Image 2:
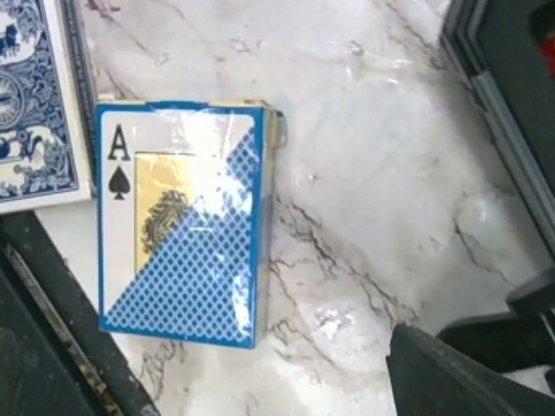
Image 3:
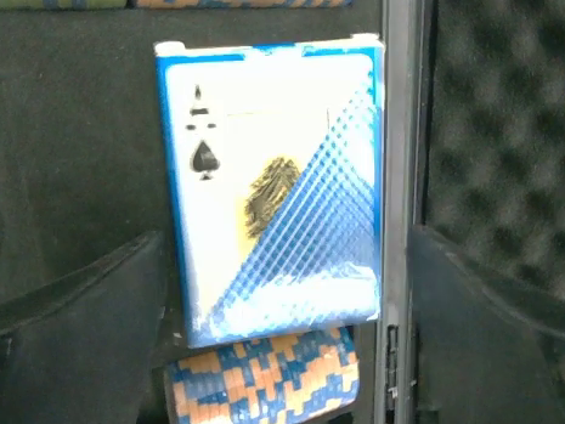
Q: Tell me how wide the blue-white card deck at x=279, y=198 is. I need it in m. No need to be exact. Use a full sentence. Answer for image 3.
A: Width-wise, the blue-white card deck at x=279, y=198 comes in at 0.07 m.
